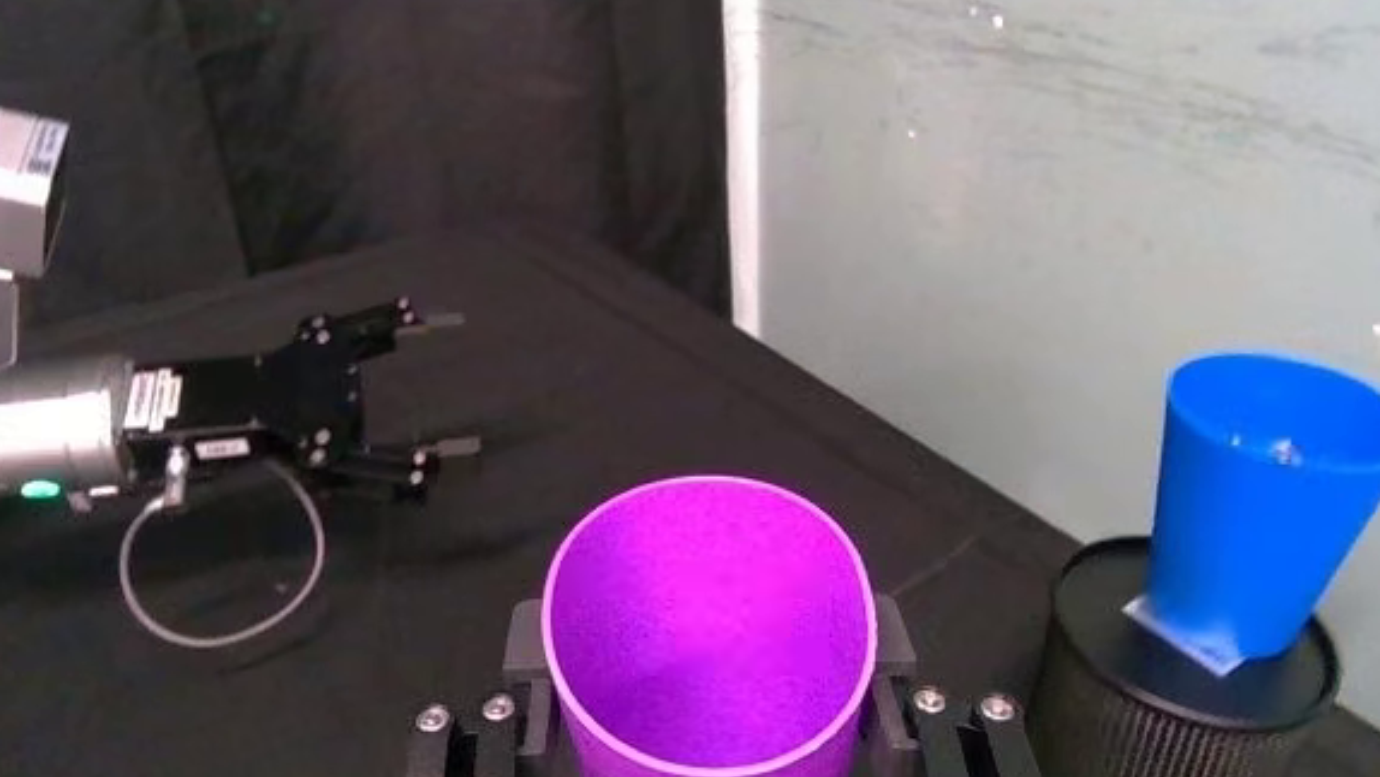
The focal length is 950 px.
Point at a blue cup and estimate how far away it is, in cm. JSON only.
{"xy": [1239, 414], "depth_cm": 30.7}
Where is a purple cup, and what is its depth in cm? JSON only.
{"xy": [710, 617], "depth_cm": 17.1}
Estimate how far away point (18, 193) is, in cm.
30.1
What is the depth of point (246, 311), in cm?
77.5
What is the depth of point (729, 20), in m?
1.019
